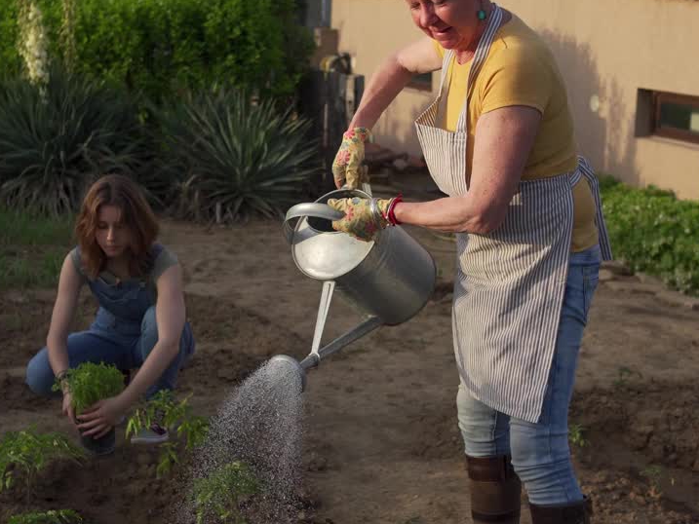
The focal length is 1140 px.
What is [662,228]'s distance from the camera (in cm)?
842

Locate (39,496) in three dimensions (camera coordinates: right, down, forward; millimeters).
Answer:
(-1110, 839, 4055)

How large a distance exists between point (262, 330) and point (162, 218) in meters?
3.69

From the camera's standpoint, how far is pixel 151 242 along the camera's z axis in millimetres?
4443

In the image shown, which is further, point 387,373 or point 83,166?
point 83,166

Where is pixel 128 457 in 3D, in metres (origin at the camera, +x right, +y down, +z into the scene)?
(-0.85, 0.75, 4.37)

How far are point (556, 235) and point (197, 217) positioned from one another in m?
7.15

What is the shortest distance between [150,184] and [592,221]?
761 cm

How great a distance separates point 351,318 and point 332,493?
2.85 meters

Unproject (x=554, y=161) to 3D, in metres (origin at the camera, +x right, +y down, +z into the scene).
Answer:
(0.51, -0.25, 2.84)

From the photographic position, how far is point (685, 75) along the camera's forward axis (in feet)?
32.2

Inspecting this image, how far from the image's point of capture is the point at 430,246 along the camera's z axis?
919 centimetres

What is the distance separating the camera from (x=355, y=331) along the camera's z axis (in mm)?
3306

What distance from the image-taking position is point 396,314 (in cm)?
351

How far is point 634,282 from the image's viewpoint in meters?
8.30

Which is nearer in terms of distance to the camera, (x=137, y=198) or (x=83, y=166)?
(x=137, y=198)

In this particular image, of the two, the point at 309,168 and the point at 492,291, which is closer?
the point at 492,291

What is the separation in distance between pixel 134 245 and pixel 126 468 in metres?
0.85

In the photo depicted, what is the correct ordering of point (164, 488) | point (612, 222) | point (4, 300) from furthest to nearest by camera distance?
point (612, 222) > point (4, 300) > point (164, 488)

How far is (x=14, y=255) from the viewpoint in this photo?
26.8 feet

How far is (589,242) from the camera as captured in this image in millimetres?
2933

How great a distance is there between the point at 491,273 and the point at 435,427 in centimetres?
206

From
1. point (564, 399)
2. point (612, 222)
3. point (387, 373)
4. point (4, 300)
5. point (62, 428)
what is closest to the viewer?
point (564, 399)
